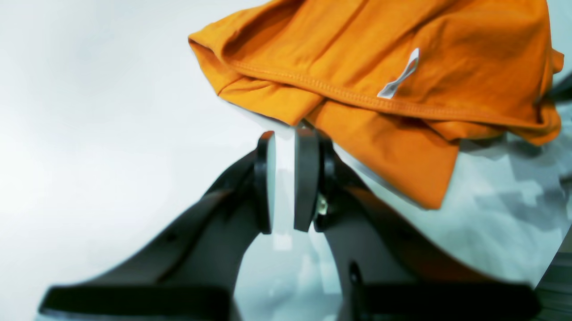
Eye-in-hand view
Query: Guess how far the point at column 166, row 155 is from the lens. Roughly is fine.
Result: The point at column 166, row 155 sits 18 cm from the camera.
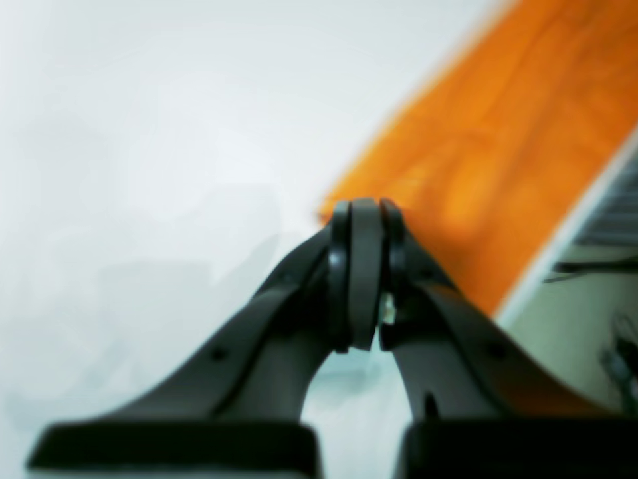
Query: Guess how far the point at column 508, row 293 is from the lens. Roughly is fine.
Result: The point at column 508, row 293 sits 23 cm from the camera.
